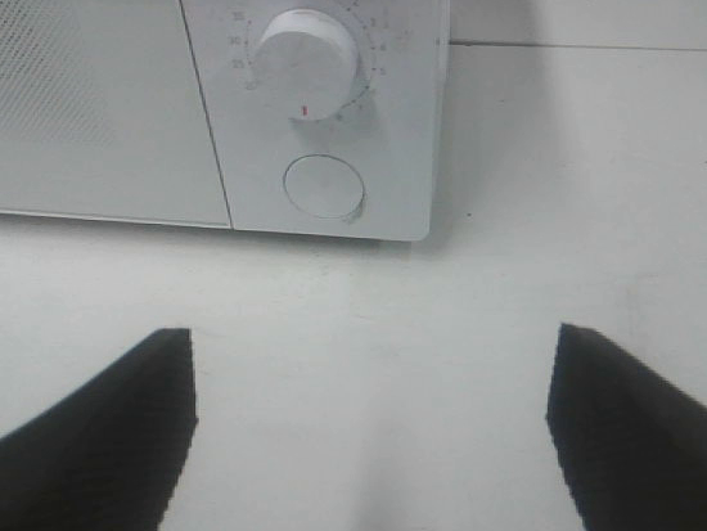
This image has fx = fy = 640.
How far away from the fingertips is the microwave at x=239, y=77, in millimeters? about 163 mm
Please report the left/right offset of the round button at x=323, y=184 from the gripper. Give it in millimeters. left 17 mm
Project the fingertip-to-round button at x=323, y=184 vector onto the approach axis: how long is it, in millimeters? about 163 mm
